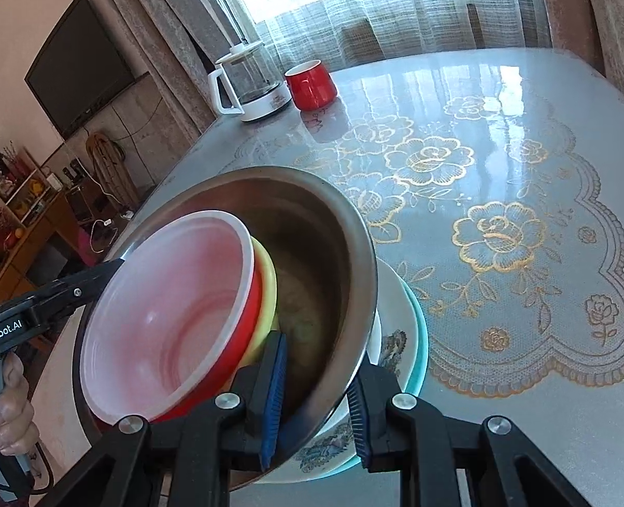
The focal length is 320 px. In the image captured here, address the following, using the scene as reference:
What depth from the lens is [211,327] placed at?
0.529ft

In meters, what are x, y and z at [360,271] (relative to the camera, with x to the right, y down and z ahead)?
(0.017, 0.006, 0.113)

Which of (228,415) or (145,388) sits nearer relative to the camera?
(228,415)

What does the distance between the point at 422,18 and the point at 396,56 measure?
0.164 meters

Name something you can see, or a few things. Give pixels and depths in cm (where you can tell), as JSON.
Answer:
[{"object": "glass kettle", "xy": [249, 84]}, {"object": "wall television", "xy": [81, 64], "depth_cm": 113.2}, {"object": "red bowl", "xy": [249, 322], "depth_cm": 10.9}, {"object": "yellow bowl", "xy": [270, 286], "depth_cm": 12.2}, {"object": "red mug", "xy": [311, 84], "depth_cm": 54.1}, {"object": "teal plate", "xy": [423, 346]}]

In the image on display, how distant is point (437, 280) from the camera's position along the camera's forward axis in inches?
9.74

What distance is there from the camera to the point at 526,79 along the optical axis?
412mm

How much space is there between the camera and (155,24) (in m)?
0.807

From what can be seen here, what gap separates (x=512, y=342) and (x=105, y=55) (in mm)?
1772

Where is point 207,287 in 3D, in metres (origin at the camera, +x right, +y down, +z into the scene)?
(-0.057, 0.018, 0.168)

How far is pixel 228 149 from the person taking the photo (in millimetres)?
614

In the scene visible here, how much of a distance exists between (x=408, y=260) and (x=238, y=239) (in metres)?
0.179

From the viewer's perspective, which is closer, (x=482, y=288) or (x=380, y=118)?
(x=482, y=288)

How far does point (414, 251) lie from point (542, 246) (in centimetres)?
12.0

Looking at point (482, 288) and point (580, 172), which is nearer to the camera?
point (482, 288)

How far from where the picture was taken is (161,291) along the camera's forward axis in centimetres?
16.9

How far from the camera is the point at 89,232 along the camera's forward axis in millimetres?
2043

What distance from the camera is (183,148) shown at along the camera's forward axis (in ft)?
5.018
